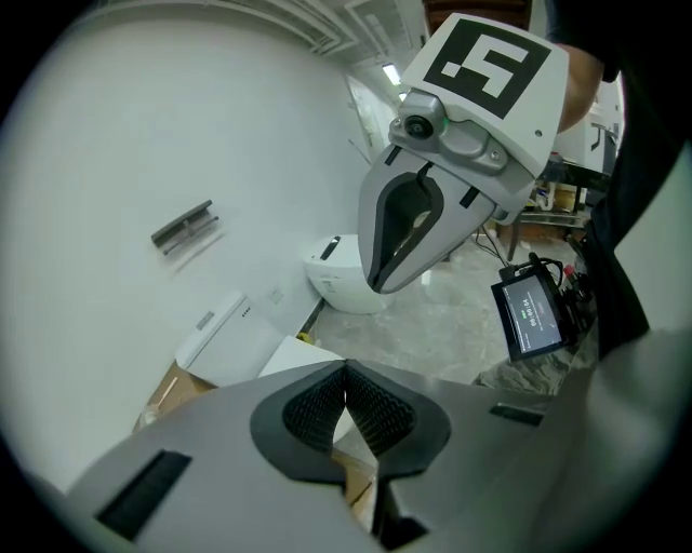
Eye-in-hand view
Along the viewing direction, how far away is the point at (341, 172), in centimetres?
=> 158.9 centimetres.
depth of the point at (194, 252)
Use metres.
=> 0.584 metres.
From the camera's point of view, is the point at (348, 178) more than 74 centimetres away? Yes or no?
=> Yes.
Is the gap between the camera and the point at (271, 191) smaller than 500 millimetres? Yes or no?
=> No.
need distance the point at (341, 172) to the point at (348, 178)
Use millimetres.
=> 160 millimetres.
